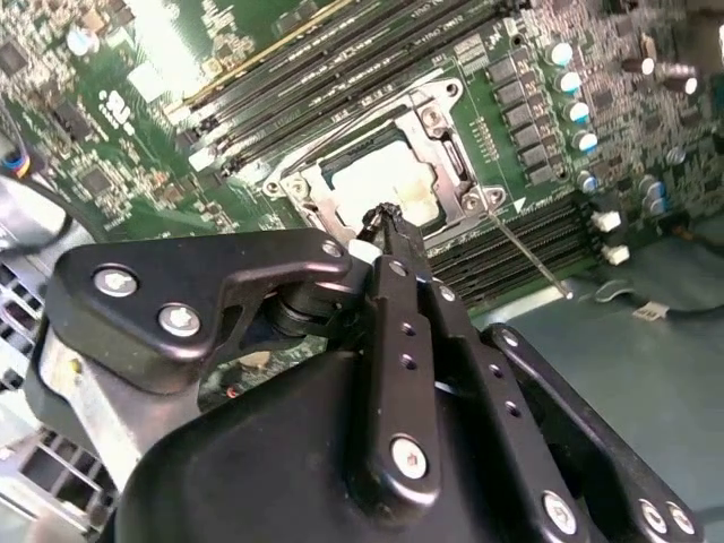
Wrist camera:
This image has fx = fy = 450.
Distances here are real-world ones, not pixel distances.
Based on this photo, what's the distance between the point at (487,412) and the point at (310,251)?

Approximately 0.056 m

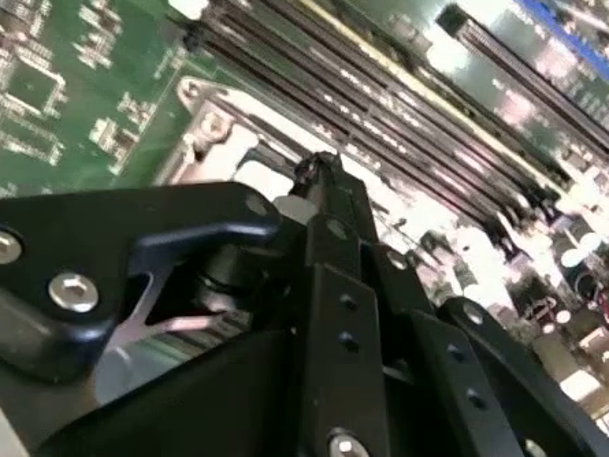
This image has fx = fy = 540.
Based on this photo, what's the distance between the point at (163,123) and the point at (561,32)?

Approximately 0.135 m

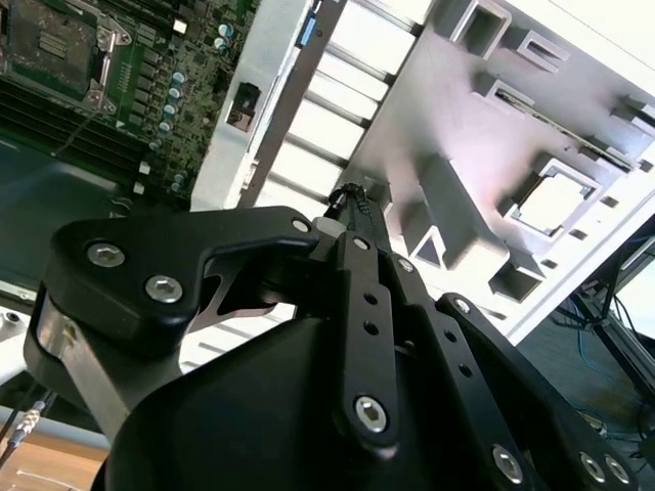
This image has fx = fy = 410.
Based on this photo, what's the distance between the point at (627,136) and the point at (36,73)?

Approximately 0.474 m

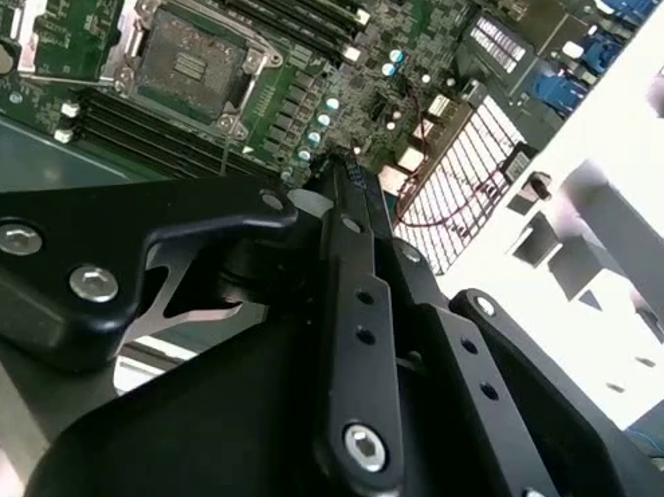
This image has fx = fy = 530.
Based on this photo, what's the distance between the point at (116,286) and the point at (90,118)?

Approximately 0.315 m

